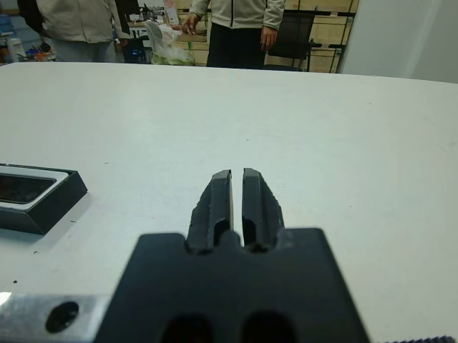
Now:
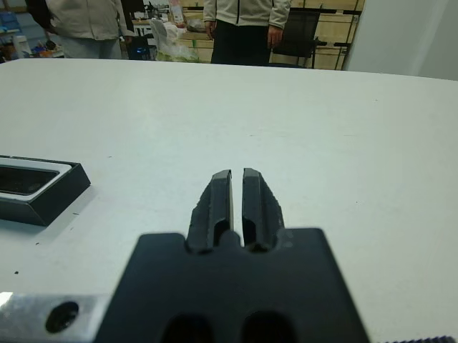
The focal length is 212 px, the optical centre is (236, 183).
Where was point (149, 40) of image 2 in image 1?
[144, 42]
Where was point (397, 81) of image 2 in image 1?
[391, 84]
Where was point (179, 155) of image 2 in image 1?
[176, 160]
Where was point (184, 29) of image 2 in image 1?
[180, 31]
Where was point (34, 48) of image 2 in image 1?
[29, 50]
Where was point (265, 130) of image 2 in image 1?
[260, 134]
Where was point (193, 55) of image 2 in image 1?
[189, 57]
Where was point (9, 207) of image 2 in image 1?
[7, 216]
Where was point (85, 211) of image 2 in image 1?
[82, 219]
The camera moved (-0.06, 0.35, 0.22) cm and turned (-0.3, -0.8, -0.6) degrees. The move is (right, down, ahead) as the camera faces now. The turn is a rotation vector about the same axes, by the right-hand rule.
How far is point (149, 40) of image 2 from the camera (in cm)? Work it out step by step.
In image 1: (144, 42)
Lens distortion: small
Without the rotation = (144, 42) rotated by (0.3, 0.8, 0.6) degrees = (149, 40)
Parallax in x = 149 - 149 = 0 px, too small to triangulate
Depth by eye ≈ 286.3 cm
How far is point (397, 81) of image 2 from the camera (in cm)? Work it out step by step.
In image 1: (391, 84)
Lens distortion: small
Without the rotation = (391, 84) rotated by (0.3, 0.8, 0.6) degrees = (397, 83)
Parallax in y = 83 - 81 = 2 px, too small to triangulate
Depth by eye ≈ 46.4 cm
